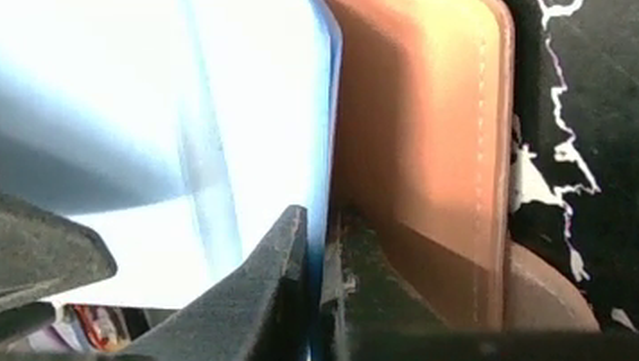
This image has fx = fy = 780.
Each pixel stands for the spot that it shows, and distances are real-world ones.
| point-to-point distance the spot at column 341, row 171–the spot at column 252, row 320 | 2.5 in. |
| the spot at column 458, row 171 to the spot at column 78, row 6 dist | 3.1 in. |
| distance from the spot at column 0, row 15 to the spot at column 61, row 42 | 0.5 in. |
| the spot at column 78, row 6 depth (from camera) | 5.8 in. |
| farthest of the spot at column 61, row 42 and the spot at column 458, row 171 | The spot at column 61, row 42. |
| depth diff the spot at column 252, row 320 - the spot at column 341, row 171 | -2.3 in. |
